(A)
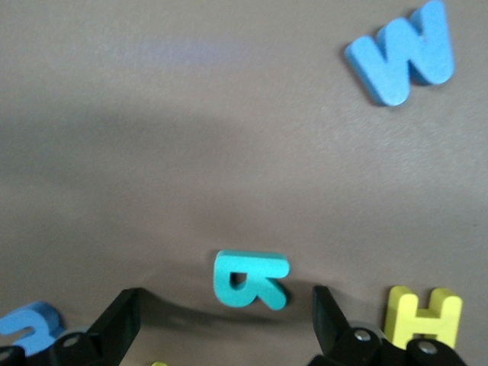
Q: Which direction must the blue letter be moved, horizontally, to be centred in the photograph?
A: left
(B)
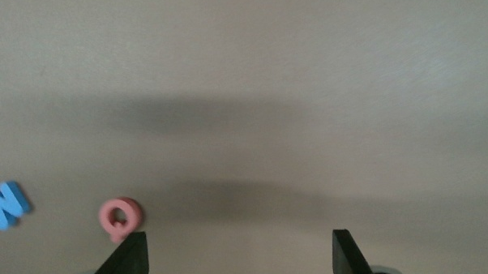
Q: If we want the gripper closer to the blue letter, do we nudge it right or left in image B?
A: left
